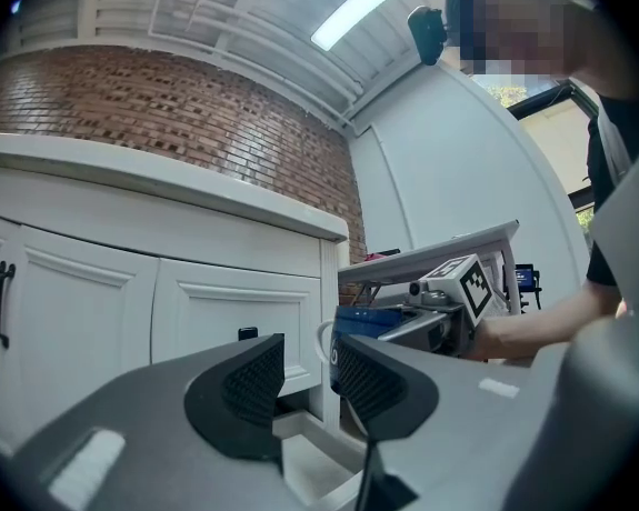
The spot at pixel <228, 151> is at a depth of 788mm.
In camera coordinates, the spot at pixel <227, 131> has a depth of 805mm.
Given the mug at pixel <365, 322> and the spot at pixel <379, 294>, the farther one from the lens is the spot at pixel <379, 294>.
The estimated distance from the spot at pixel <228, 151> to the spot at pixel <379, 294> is 1318mm.
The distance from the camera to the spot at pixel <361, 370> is 73mm.
